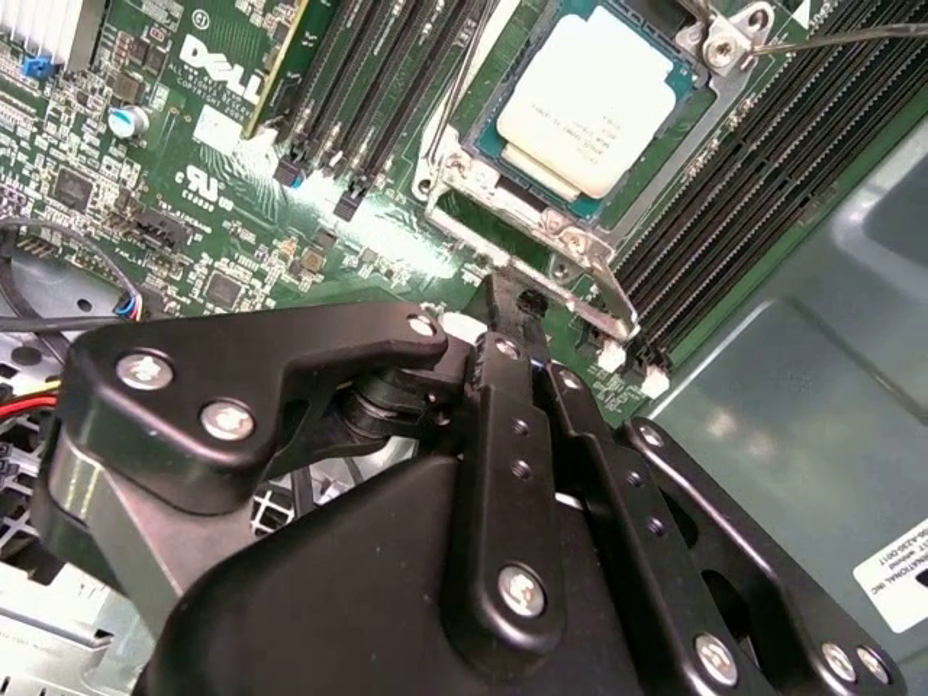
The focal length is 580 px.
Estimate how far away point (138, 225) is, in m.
0.192
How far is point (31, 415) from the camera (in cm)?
22.5
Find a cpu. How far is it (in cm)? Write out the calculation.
Position in the image: (596, 96)
Edge pixels: (529, 63), (646, 146)
Size in pixels = √((646 - 529)² + (146 - 63)²) = 143 px
Physical size ≈ 4.4 cm
Distance = focal length · physical size / size in pixels = 580 · 4.4 / 143 = 17.8 cm
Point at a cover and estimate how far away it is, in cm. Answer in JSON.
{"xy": [558, 232], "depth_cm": 19.4}
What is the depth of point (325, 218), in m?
0.198
